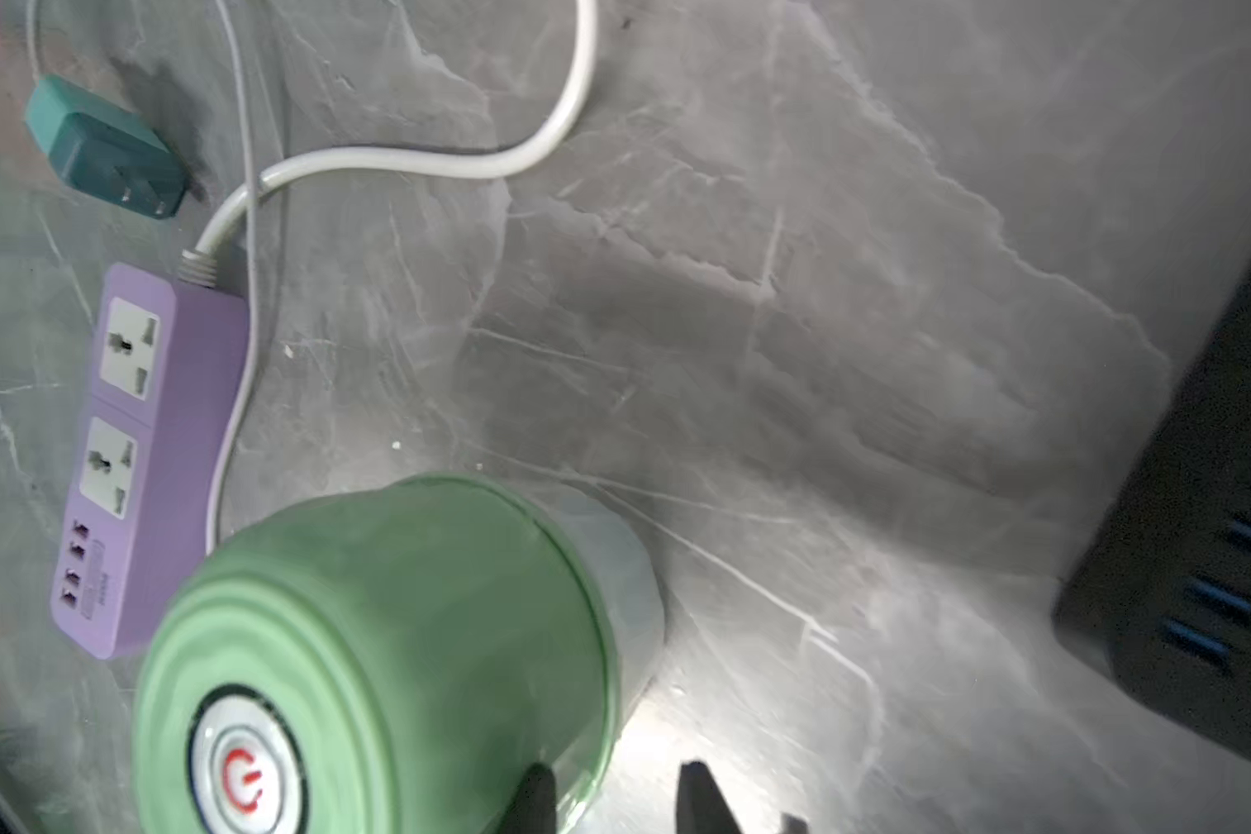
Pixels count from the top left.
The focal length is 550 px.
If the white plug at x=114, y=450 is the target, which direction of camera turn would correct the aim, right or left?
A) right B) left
B
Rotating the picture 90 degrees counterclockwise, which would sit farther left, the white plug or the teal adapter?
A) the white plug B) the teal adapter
B
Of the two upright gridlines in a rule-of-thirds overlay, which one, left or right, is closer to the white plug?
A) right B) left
B
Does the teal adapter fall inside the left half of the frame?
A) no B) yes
B
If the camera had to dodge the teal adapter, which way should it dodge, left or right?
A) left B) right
B
